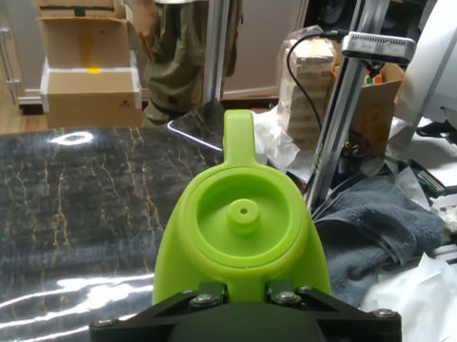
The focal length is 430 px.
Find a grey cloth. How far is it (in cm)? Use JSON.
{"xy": [376, 228], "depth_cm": 71.0}
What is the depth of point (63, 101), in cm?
186.1
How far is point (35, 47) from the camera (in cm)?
211.9
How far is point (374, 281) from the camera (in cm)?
70.0
